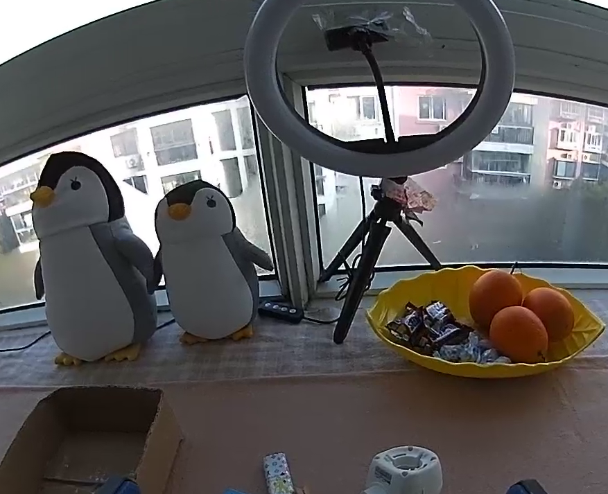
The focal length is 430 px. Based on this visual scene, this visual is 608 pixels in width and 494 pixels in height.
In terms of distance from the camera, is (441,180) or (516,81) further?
(441,180)

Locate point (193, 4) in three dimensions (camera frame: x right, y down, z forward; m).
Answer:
(-0.134, -0.308, 0.458)

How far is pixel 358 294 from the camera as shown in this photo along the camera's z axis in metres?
0.528

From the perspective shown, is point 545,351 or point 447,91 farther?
point 447,91

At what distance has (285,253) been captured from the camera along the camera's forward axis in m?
0.597

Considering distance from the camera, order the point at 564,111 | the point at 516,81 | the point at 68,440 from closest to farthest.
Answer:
1. the point at 68,440
2. the point at 516,81
3. the point at 564,111

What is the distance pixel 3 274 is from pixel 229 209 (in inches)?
20.51

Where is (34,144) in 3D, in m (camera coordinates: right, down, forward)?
(-0.406, -0.184, 0.557)

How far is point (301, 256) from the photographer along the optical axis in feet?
1.995

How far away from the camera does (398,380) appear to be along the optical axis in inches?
18.13

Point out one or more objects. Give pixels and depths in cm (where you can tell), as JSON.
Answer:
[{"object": "patterned stick", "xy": [279, 482], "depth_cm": 33.9}, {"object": "tripod", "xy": [377, 62]}, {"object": "empty cardboard box", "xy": [152, 471], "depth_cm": 32.9}]

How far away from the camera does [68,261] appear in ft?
1.707

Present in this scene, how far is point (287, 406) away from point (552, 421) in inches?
11.51

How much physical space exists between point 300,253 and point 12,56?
0.546m

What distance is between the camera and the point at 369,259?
0.521 meters

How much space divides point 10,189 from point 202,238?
1.367ft

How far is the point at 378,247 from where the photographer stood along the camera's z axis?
0.519 m

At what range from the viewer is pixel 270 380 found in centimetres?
48.6
